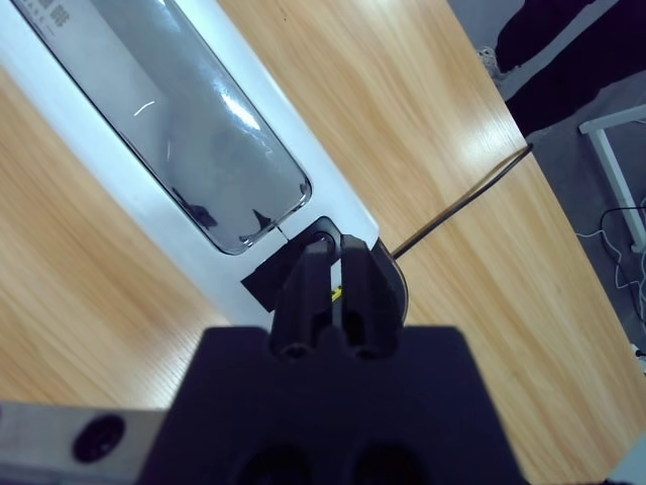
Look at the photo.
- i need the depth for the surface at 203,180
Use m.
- 0.125 metres
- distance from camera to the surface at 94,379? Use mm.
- 309 millimetres
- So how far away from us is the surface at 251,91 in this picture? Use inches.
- 5.1 inches
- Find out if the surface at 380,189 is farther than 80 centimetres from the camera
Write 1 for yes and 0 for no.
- 0
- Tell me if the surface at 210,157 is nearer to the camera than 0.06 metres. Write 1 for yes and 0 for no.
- 0
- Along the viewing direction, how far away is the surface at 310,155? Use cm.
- 13.7 centimetres
